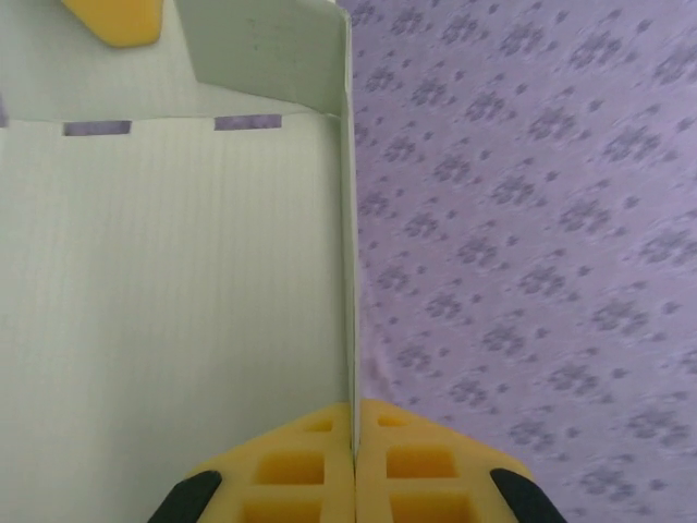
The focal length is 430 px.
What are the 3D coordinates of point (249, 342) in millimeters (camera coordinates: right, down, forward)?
(-28, 22, 117)

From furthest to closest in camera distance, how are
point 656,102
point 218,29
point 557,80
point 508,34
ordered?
1. point 508,34
2. point 557,80
3. point 656,102
4. point 218,29

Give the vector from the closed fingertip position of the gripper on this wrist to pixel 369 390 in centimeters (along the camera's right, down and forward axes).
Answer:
(2.5, 13.3, 46.4)

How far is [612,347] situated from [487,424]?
0.179 meters

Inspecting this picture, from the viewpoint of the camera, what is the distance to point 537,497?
0.057 metres

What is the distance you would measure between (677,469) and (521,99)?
44.1 cm

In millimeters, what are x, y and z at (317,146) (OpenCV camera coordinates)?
(-10, -34, 127)

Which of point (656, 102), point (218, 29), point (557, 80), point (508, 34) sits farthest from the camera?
point (508, 34)

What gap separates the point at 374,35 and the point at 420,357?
1.591 feet

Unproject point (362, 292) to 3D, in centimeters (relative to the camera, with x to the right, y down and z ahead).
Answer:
(1.7, 4.4, 61.4)

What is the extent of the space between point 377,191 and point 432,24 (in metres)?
0.242

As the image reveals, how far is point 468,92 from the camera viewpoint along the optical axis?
0.560m

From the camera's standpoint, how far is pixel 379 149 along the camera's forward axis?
25.03 inches

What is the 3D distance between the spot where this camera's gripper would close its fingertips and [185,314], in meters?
0.056

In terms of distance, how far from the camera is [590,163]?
1.572 ft

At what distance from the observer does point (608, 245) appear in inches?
18.46

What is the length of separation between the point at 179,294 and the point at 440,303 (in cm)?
49.5

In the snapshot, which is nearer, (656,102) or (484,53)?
(656,102)

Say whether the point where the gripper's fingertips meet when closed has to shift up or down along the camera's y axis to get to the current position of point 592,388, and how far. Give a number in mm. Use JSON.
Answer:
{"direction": "down", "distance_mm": 107}

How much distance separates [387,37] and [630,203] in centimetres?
40.6

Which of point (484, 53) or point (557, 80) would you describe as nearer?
point (557, 80)

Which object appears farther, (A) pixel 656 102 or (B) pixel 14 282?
(A) pixel 656 102

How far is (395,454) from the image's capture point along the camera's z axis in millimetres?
71

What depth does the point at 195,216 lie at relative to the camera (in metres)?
0.121

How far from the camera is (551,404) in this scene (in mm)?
500

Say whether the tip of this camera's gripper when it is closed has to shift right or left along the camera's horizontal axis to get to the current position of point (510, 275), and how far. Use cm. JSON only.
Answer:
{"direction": "right", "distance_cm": 19.8}

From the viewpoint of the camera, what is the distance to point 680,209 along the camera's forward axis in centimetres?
43.4
